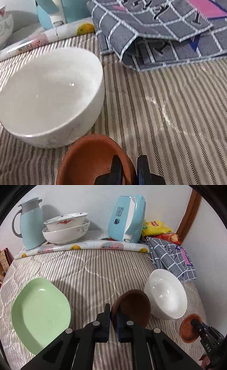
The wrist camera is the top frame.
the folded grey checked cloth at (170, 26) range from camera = 26.6 cm
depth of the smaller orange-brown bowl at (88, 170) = 12.0 cm
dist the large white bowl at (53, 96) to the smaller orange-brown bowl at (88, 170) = 12.6 cm
